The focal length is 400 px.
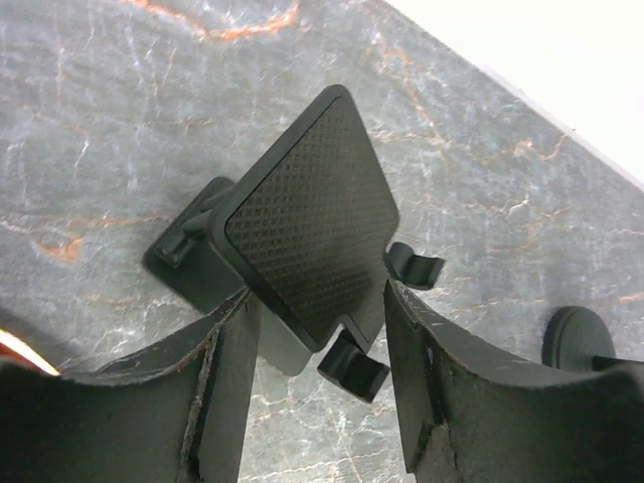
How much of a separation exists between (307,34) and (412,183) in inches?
5.38

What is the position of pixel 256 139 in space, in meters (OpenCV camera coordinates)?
(-0.046, -0.067, 0.253)

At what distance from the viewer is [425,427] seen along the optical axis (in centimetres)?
9.0

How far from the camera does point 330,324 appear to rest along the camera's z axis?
13.8 cm

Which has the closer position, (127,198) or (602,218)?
(127,198)

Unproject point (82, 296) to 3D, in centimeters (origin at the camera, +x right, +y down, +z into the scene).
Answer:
(-12.2, 2.7, 19.5)

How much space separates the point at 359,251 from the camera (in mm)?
145

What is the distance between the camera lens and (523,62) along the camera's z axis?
408mm

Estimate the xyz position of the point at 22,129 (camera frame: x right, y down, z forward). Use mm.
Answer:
(-149, -56, 191)

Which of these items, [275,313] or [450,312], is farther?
[450,312]

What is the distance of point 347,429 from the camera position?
0.26 meters

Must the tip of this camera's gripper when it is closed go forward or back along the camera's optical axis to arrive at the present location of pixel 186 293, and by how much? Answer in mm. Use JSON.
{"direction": "forward", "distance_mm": 69}

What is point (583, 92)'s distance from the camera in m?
0.43

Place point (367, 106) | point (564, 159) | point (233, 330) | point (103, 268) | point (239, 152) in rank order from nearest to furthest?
point (233, 330) < point (103, 268) < point (239, 152) < point (367, 106) < point (564, 159)

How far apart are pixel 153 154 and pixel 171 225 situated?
0.140ft

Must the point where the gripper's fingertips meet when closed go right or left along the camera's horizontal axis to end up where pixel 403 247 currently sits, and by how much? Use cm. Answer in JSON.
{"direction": "right", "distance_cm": 3.6}

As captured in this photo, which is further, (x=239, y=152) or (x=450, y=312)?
(x=450, y=312)

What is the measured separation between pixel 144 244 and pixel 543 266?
369 millimetres

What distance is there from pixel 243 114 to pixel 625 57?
383 millimetres

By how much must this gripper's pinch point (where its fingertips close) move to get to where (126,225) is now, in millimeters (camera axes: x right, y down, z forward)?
(-106, -28, 60)

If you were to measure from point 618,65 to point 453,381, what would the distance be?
18.38 inches

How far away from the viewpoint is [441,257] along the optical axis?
0.33 meters

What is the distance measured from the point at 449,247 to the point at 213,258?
19.7 cm

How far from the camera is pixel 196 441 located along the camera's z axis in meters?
0.07

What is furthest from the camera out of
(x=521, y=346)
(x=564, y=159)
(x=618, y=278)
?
(x=618, y=278)

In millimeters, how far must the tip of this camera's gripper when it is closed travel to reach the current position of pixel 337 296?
12

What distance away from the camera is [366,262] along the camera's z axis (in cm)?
15.0
